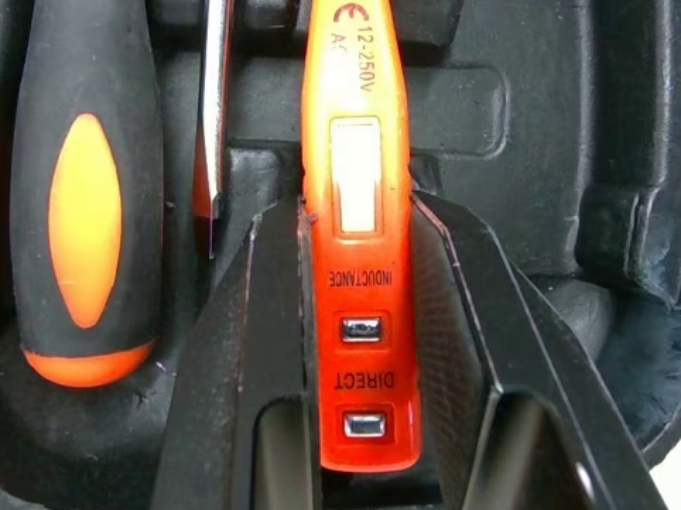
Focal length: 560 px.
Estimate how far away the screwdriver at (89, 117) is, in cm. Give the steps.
Physical size: about 2.4 cm
Edge pixels: (16, 117), (160, 117)
Size in pixels = 160 - 16 = 144 px
Depth = focal length * physical size / size in pixels = 560 * 2.4 / 144 = 9.3 cm
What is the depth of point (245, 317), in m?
0.064
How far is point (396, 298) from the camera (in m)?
0.088
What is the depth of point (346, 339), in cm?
8.6
